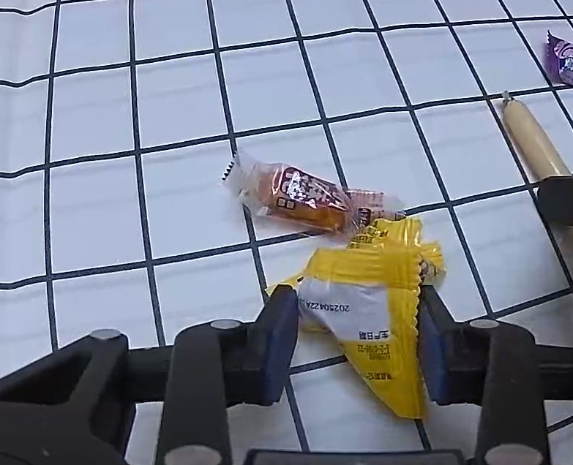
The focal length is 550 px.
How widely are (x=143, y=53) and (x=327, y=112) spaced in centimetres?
8.6

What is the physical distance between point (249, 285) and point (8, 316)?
0.088 m

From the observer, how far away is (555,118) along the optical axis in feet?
0.727

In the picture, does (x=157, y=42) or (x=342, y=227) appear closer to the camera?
(x=342, y=227)

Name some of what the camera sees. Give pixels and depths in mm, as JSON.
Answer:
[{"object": "counter", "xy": [68, 91], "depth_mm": 216}, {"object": "yellow candy packet", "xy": [372, 324], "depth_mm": 142}]

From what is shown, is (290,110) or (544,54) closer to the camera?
(290,110)

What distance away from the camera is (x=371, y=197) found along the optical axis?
19.8cm

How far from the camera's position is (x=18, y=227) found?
0.623ft

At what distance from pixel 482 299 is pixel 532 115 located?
84 millimetres

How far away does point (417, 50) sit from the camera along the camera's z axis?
23.4 centimetres

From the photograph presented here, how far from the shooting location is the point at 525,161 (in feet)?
0.693

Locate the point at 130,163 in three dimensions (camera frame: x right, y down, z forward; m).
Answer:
(-0.060, -0.025, 0.204)

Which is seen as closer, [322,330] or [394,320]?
[394,320]

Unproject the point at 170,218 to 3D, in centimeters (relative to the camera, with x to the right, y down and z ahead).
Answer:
(-4.2, -0.4, 19.5)

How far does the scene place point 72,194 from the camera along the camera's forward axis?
0.197 metres

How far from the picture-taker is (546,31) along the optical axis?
0.804 feet

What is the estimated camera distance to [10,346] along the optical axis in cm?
17.1

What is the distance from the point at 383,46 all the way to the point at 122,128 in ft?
0.393
